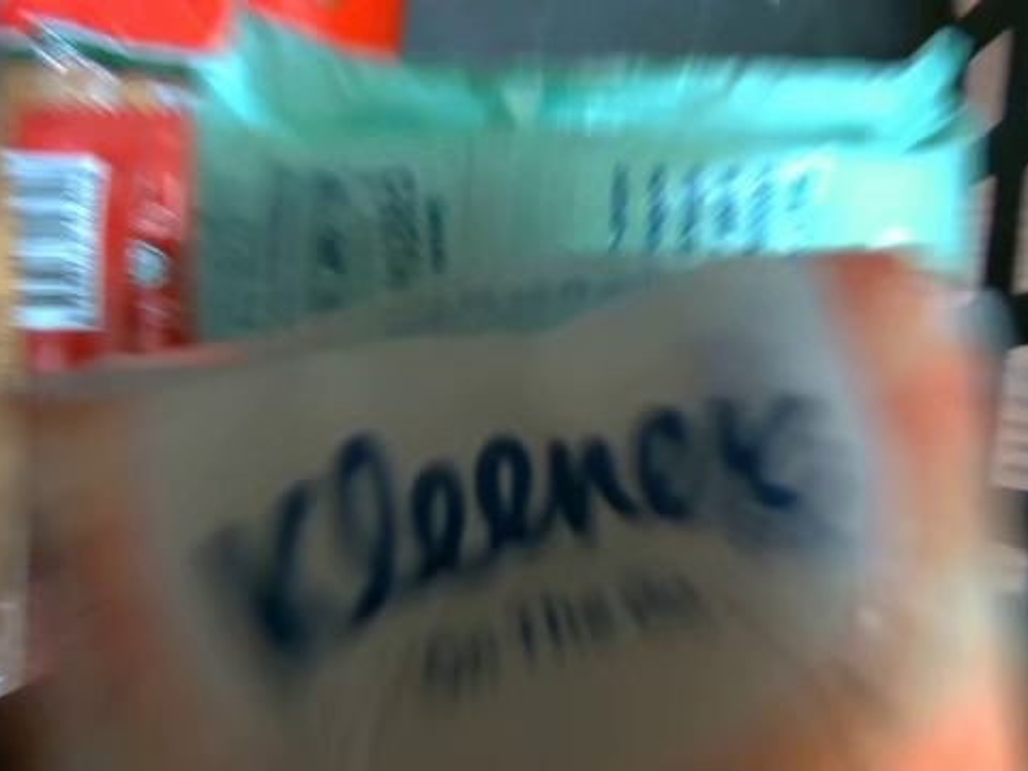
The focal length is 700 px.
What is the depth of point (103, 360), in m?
0.124
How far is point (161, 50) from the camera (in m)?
0.131
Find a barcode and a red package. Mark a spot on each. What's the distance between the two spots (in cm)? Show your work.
Barcode: at (61, 180), depth: about 12.6 cm
Red package: at (99, 161), depth: about 12.7 cm
Offset across the image: about 0.7 cm
Depth offset = 12.7 - 12.6 = 0.1 cm
Distance = sqrt(offset across the image^2 + depth offset^2) = sqrt(0.7^2 + 0.1^2) = 0.7 cm
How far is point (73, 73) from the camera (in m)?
0.129
